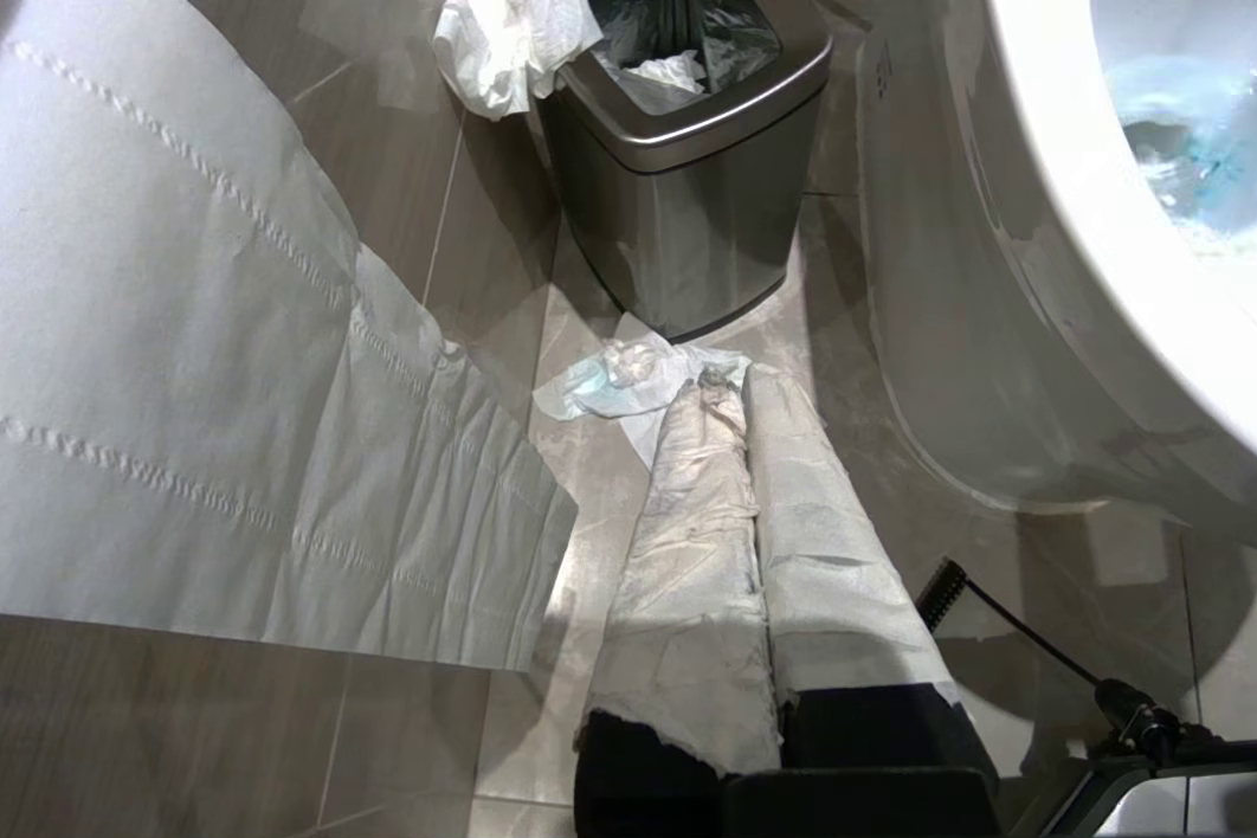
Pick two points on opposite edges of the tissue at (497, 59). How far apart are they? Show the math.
Physical size ≈ 8.9 cm
Endpoints: (437, 59), (571, 59)
Apparent size = 571 - 437 = 134 px
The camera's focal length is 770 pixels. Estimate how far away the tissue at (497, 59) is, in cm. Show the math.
Depth = focal length * physical size / apparent size = 770 * 8.9 / 134 = 51.1 cm
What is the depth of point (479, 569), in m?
0.307
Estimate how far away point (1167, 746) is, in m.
0.457
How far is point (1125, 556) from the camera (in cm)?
69.2
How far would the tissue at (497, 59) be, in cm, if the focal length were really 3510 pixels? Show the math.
Depth = focal length * physical size / apparent size = 3510 * 8.9 / 134 = 233.1 cm
